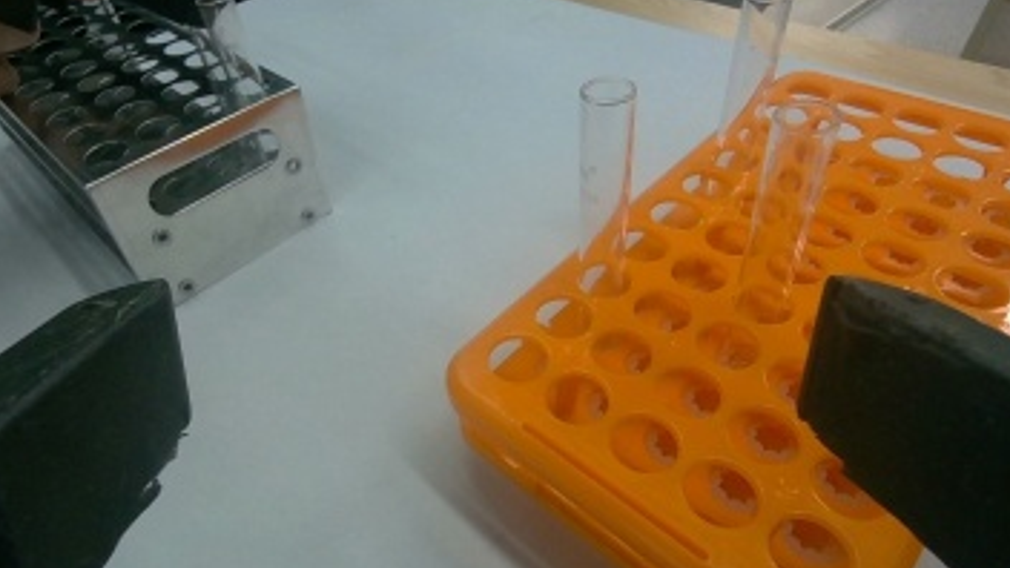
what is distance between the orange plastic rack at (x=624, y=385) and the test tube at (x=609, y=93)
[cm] 8.2 cm
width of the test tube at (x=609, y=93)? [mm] 14 mm
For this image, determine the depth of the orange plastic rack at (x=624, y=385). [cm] 18.1 cm
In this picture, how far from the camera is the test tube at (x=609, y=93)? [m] 0.166 m
